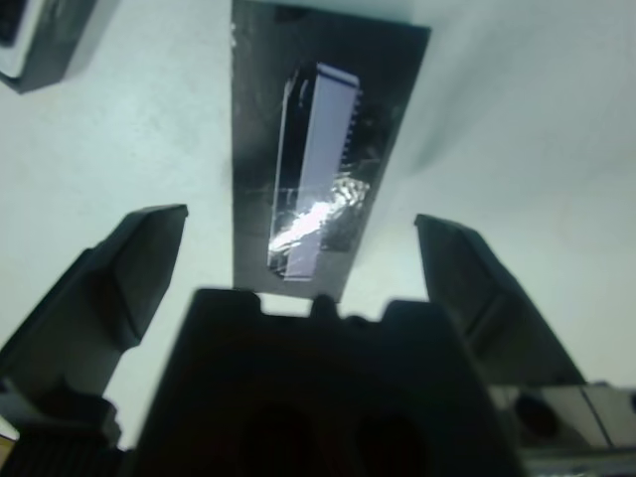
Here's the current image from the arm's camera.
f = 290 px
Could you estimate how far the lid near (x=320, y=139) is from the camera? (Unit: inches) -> Around 4.1 in
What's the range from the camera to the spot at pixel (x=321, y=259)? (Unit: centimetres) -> Around 13.7 cm
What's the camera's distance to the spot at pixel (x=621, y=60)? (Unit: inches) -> Around 3.7 in
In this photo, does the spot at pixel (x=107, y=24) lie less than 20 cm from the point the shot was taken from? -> Yep
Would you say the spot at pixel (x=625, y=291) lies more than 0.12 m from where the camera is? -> Yep
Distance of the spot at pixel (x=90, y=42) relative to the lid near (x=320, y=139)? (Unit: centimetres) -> Around 9.5 cm
